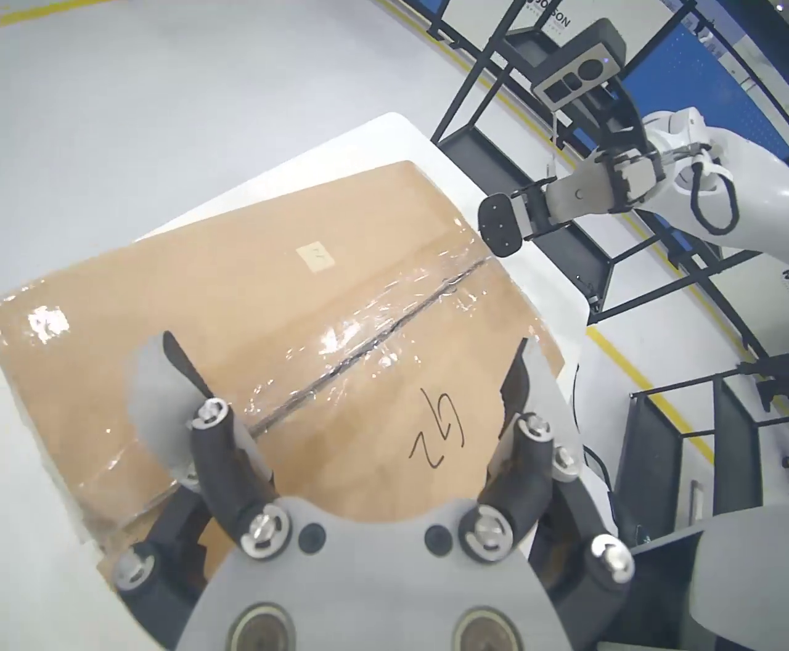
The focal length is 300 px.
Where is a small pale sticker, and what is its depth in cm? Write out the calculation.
Location: (313, 254)
Edge pixels: (307, 245), (325, 269)
Span in pixels = √((325 - 307)² + (269 - 245)²) = 30 px
True span ≈ 2.0 cm
Distance from the camera = focal length · true span / span in pixels = 300 · 2.0 / 30 = 20.0 cm
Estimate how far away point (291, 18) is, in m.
1.67
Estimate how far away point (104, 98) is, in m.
1.01
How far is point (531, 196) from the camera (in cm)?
27.0
